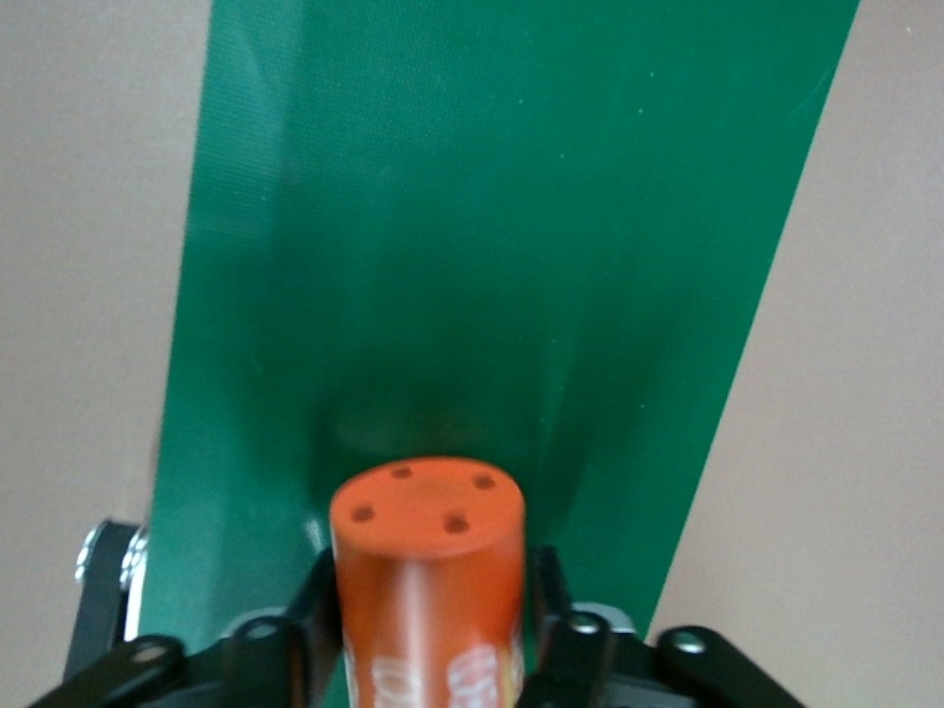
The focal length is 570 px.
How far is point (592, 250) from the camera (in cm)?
14.5
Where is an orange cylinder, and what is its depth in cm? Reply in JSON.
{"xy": [428, 530], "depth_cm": 11.9}
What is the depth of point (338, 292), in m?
0.138
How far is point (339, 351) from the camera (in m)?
0.142
